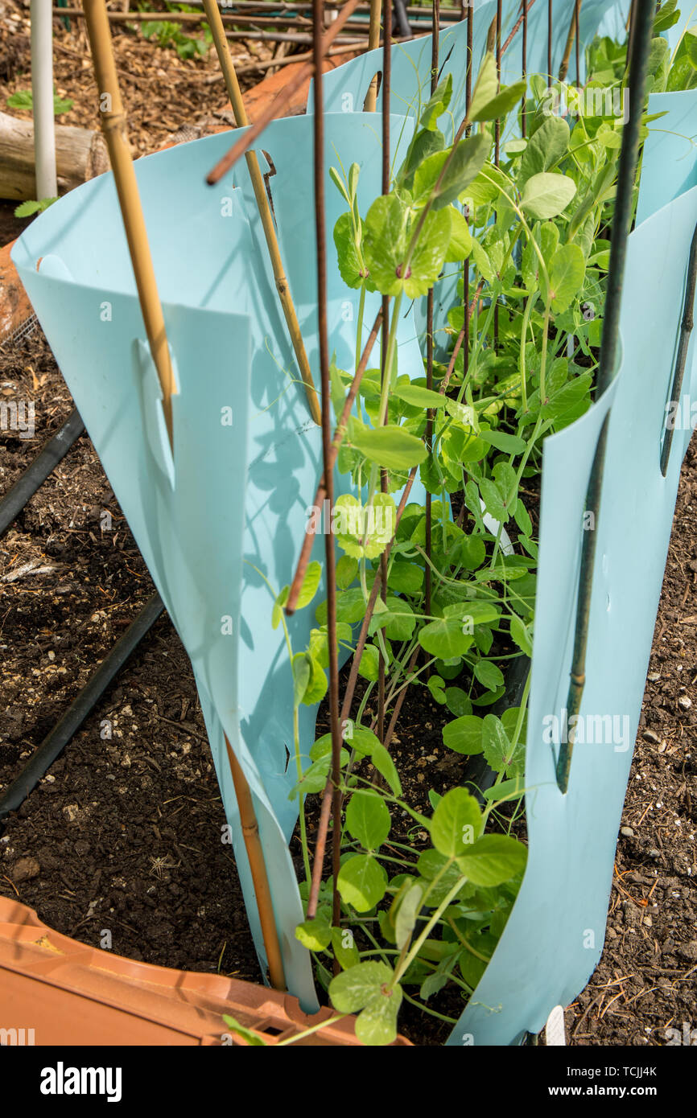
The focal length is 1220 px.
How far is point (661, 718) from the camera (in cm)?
108.2
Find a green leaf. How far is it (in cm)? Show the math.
Location: (429, 254)
Opposite edges: (413, 297), (443, 211)
Apparent size = √((443 − 413)² + (297 − 211)²) = 91 px
True size ≈ 5.3 cm
Depth = focal length × true size ÷ apparent size = 1220 × 5.3 ÷ 91 = 71.1 cm
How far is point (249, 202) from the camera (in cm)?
91.5
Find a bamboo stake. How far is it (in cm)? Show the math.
Location: (257, 869)
Opposite edges: (225, 734), (281, 988)
Apparent size = √((281 − 225)² + (988 − 734)²) = 260 px
True size ≈ 15.8 cm
Depth = focal length × true size ÷ apparent size = 1220 × 15.8 ÷ 260 = 74.1 cm
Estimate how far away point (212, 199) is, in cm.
88.2
